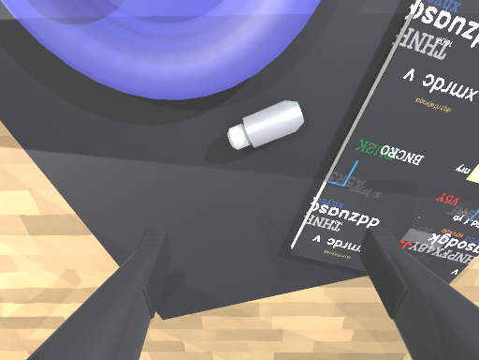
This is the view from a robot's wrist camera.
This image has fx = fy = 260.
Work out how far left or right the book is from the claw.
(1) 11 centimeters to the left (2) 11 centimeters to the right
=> (2) 11 centimeters to the right
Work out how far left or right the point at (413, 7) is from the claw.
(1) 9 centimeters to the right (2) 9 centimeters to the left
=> (1) 9 centimeters to the right
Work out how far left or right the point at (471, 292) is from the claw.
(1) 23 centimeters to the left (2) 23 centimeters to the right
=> (2) 23 centimeters to the right
